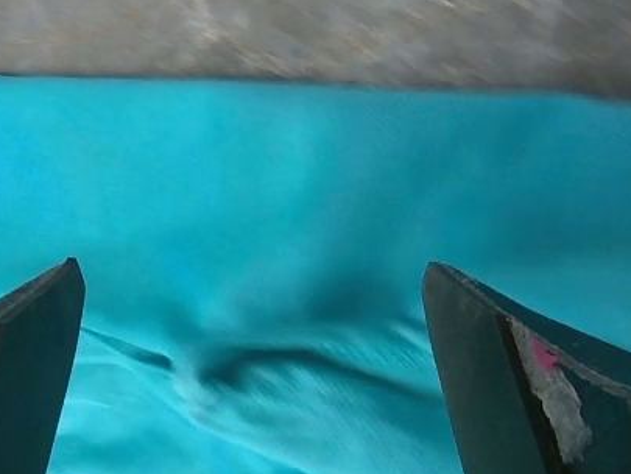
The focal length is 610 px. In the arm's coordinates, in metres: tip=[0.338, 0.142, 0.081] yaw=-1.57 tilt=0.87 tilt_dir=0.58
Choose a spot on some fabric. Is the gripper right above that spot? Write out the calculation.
Fabric: at (254, 228)
Where the gripper would land: (346, 234)
Gap right in the image ~ -0.036 m
Gap up in the image ~ -0.003 m
Image right, in the arm's axes = (cos(yaw), sin(yaw)) = (cos(-1.57), sin(-1.57)) = (0.001, -1.000)
Image up, in the arm's axes = (-sin(yaw), cos(yaw)) = (1.000, 0.001)
Move = gap right * image right + gap up * image up = -0.036 * (0.001, -1.000) + (-0.003) * (1.000, 0.001) = (-0.003, 0.036) m
New position = tip + move = (0.338, 0.142) + (-0.003, 0.036) = (0.335, 0.178) m
Length of the move = sqrt((-0.003)**2 + 0.036**2) = 0.036 m
Lined up (within 0.02 m)? 0.036 >= 0.02, so no
